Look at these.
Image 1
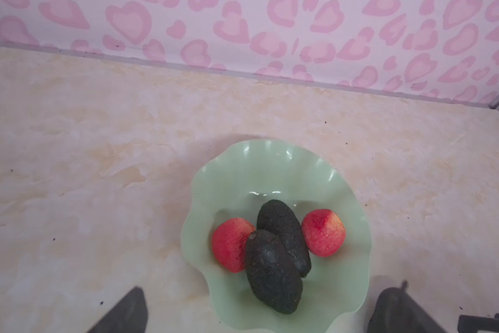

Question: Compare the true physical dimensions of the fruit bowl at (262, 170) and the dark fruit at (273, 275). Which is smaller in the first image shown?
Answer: the dark fruit

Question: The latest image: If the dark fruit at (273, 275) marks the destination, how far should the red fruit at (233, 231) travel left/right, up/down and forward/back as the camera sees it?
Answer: 4.3 centimetres right, 3.0 centimetres down, 3.7 centimetres back

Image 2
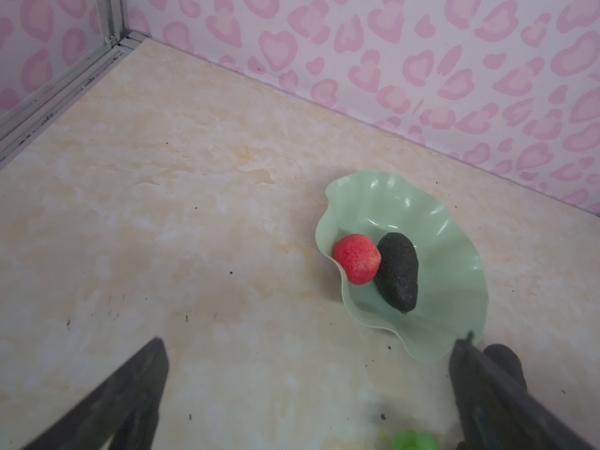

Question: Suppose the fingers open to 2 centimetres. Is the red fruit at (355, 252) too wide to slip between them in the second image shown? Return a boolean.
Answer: true

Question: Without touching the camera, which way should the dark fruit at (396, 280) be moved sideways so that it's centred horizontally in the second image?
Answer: left

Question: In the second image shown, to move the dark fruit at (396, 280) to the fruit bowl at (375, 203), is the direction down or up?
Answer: up

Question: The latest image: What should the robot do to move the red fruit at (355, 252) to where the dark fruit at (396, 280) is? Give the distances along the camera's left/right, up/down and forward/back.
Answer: 4.8 centimetres right, 3.1 centimetres down, 0.8 centimetres forward

